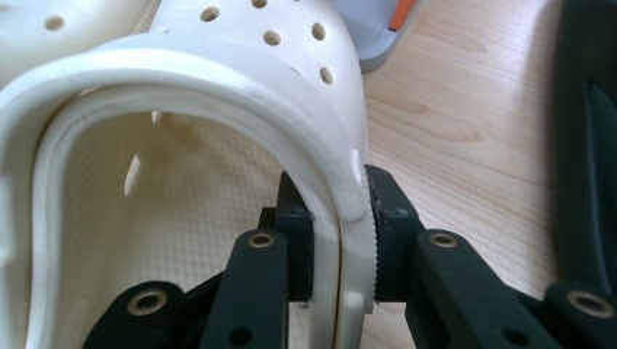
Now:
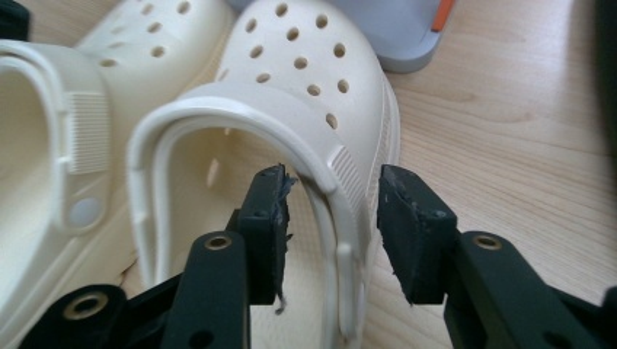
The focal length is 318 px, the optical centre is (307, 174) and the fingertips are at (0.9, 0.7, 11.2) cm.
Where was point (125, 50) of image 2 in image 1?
[9, 16]
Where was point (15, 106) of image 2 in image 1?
out of view
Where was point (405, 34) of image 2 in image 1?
[360, 30]
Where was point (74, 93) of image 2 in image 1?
out of view
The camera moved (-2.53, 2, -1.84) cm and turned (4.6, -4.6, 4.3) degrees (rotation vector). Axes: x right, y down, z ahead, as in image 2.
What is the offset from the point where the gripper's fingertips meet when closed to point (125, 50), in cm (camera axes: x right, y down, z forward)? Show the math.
In image 1: (9, 16)
Lens distortion: small
With the camera's turn undone = (9, 16) rotated by (-4.6, 4.6, -4.3) degrees = (53, 75)
Parallax in x = 53 - 125 = -72 px
Pixels from centre = 53 - 307 = -254 px
Depth = (focal length * move right - pixels from centre * move ahead) / parallax = (318 * (-2.53) - (-254) * (-1.84)) / (-72) = (-804.54 - 467.36) / (-72) = -1271.9 / (-72) = 17.7 cm
Right of the camera: about -10.3 cm
Down from the camera: about -7.0 cm
Offset = (right, down, depth) - fingertips = (-10.3, -7.0, 17.7) - (0.9, 0.7, 11.2) = (-11.2, -7.7, 6.5) cm
Between the fingers? no
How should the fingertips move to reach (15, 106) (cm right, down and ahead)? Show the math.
In image 1: out of view, so can't triangulate
Estimated depth: about 16.1 cm
Right of the camera: about -15.0 cm
Down from the camera: about -3.4 cm
Offset = (right, down, depth) - fingertips = (-15.0, -3.4, 16.1) - (0.9, 0.7, 11.2) = (-15.9, -4.1, 4.9) cm
Between the fingers? no
